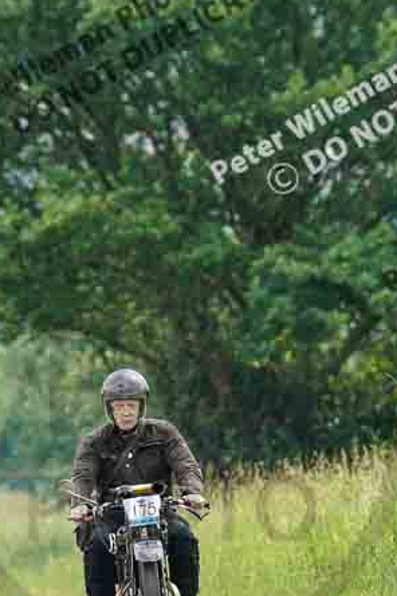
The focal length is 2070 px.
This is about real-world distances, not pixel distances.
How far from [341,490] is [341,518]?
1599 millimetres

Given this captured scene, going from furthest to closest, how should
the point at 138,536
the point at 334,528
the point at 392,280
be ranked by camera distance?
the point at 392,280, the point at 334,528, the point at 138,536

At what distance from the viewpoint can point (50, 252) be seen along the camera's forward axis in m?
33.2

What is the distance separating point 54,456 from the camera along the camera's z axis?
261 ft

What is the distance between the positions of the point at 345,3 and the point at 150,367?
725 centimetres

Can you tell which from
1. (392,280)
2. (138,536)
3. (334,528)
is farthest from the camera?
(392,280)

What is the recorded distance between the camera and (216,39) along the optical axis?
33409 millimetres

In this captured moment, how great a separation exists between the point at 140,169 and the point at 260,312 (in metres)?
3.77

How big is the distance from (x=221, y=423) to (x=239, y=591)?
58.3 ft

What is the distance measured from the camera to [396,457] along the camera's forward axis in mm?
18992

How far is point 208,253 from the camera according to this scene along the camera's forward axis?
107ft

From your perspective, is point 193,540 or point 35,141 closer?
point 193,540

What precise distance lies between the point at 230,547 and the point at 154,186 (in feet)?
49.6

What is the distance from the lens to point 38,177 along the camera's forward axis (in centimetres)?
3505

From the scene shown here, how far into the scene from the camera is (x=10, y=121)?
3461 centimetres

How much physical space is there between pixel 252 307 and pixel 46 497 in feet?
28.4

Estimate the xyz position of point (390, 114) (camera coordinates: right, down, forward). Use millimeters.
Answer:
(3119, -2977, 33540)

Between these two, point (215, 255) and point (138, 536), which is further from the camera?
point (215, 255)

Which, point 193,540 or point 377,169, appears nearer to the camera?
point 193,540

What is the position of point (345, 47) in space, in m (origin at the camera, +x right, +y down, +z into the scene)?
(2.48, -4.24, 34.94)

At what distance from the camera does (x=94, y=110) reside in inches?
1373

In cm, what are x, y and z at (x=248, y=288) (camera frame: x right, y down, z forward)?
(83, -16, 3418)

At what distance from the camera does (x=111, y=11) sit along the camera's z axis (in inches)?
1275
